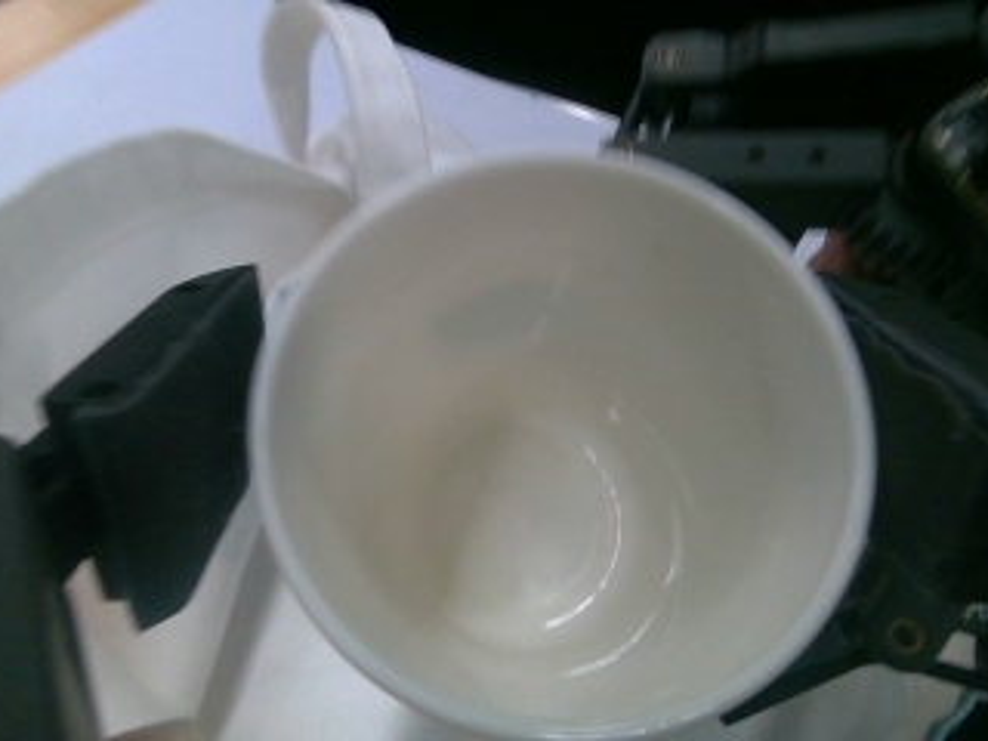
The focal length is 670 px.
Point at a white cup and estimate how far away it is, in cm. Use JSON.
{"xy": [563, 458], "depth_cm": 12.7}
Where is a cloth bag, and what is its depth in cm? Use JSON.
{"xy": [174, 208], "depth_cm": 21.7}
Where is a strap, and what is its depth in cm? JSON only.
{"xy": [390, 134], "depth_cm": 19.8}
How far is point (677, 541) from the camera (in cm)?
10.7
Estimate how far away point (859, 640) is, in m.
0.091
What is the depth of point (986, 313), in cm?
11.1
